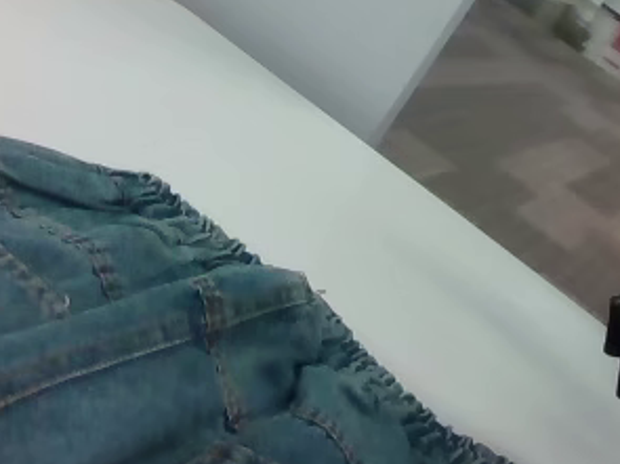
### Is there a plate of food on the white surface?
No, there isn't.

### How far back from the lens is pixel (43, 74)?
65.8 centimetres.

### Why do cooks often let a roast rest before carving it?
Resting helps the meat keep more of its juices when it is sliced.

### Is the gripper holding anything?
No, the gripper doesn't appear to be holding anything in view.

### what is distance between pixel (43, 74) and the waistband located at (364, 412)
27.9 centimetres.

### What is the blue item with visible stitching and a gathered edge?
It is a denim garment with an elastic edge.

